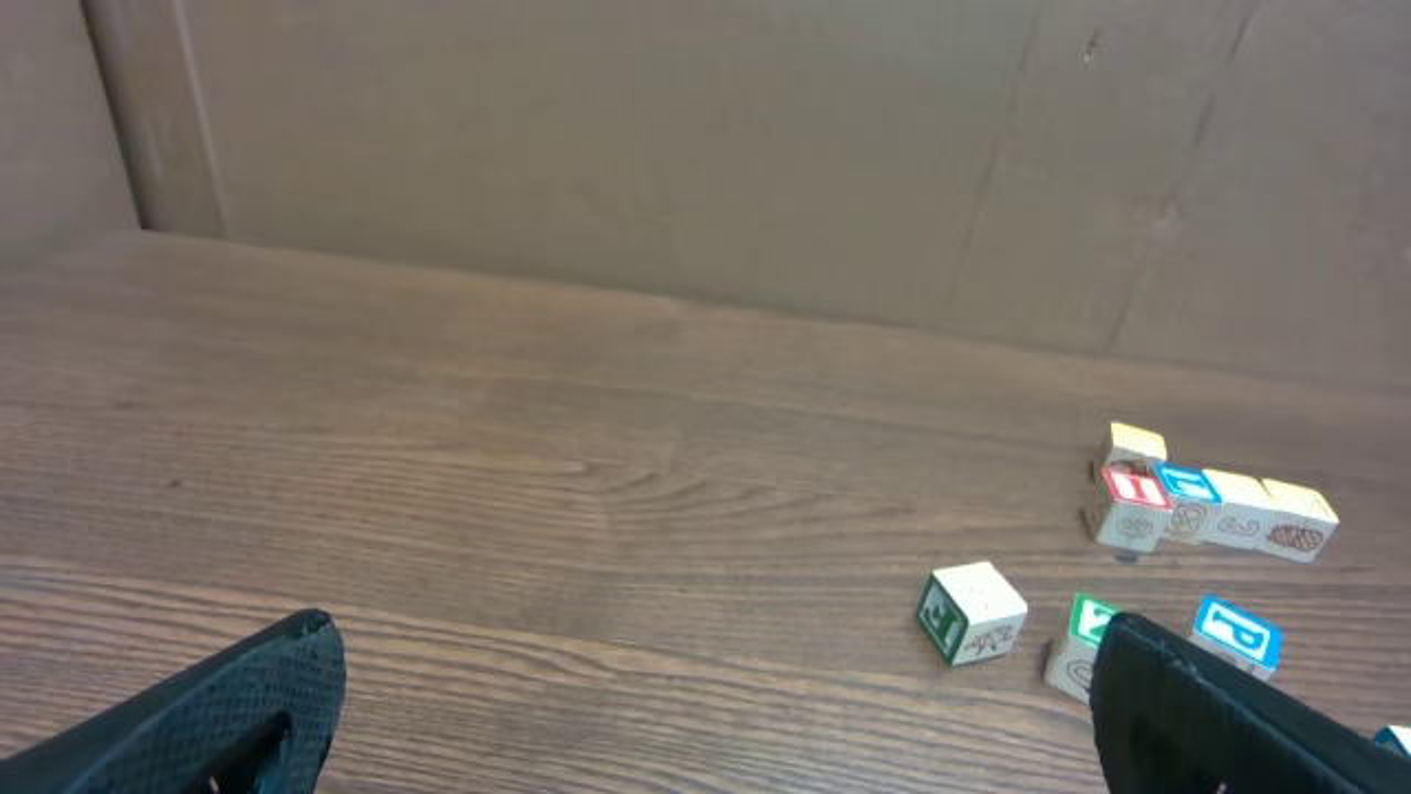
Input: Depth of the pale block at (973,609) from the viewer?
A. 145 mm
B. 296 mm
Output: B
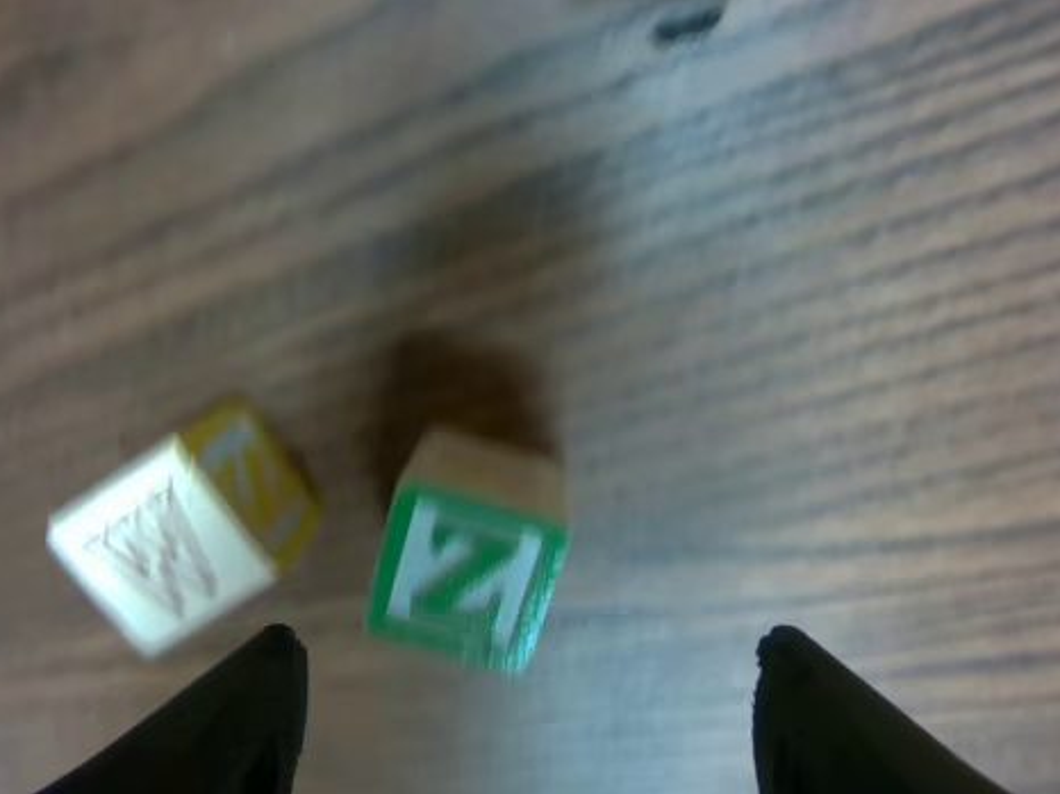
Input: Depth of the green-faced block at (476,544) from the viewer?
A. 124 mm
B. 190 mm
C. 290 mm
Output: A
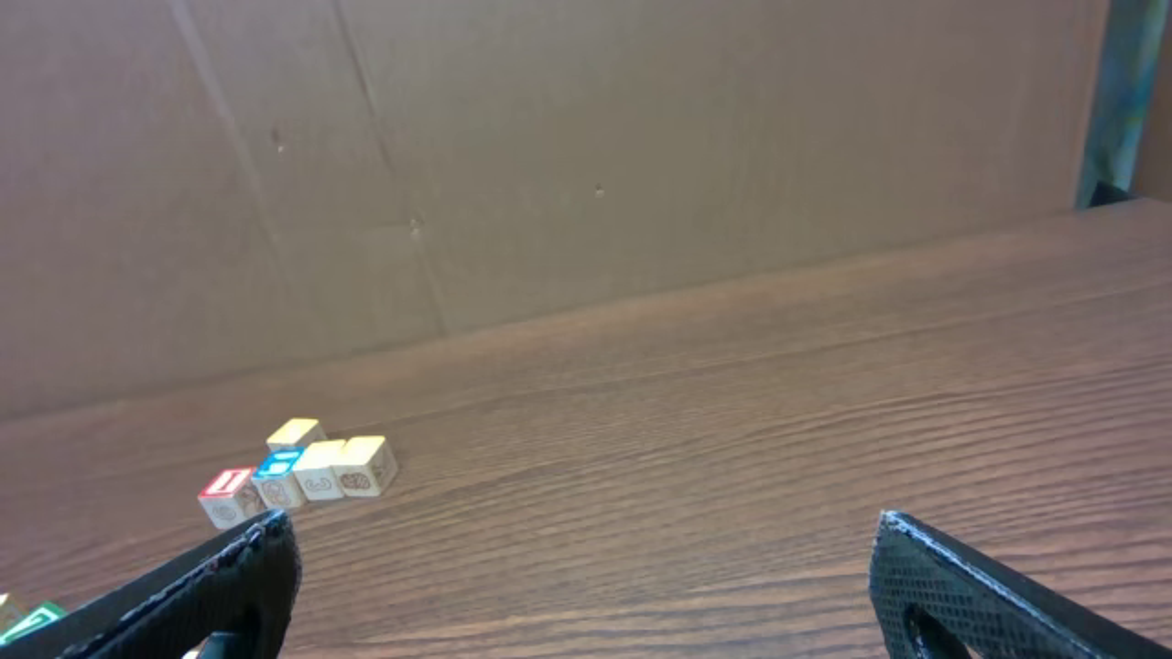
Input: Depth of the pale block at (363,465) from the viewer?
A. 634 mm
B. 409 mm
Output: B
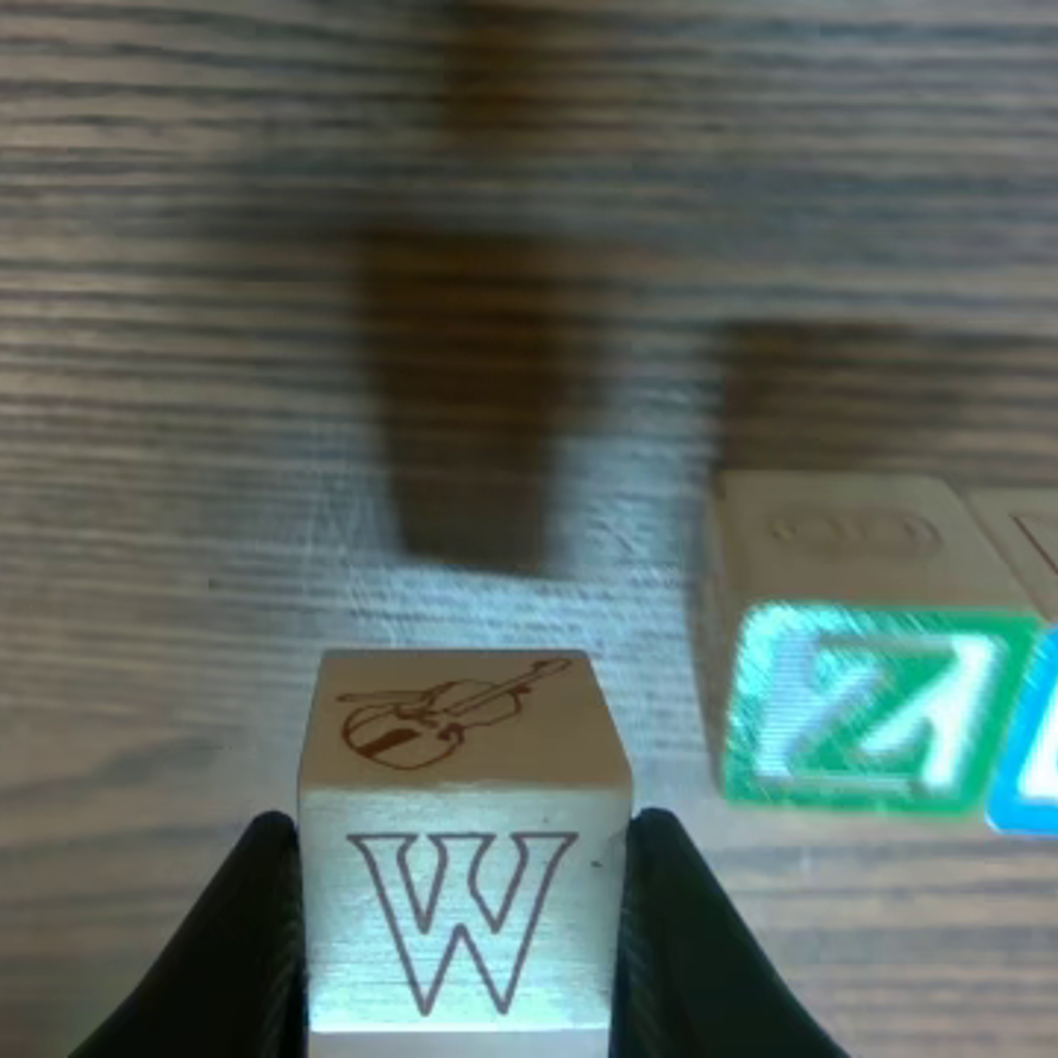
Input: Depth of the green block at (871,689) from the viewer?
A. 103 mm
B. 48 mm
C. 22 mm
Output: A
